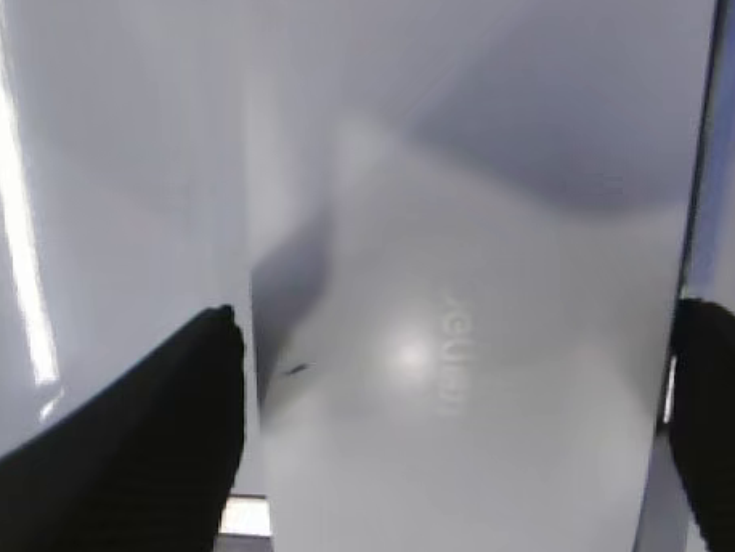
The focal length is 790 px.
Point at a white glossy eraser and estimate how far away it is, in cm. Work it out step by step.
Pixel: (474, 204)
Edges: (257, 223), (686, 223)
Span in pixels = 686 − 257 = 429 px
Actual span ≈ 6.0 cm
Distance = focal length × actual span ÷ span in pixels = 790 × 6.0 ÷ 429 = 11.0 cm
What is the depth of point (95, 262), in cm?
16.3
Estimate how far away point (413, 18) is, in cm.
10.2
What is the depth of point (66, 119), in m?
0.153
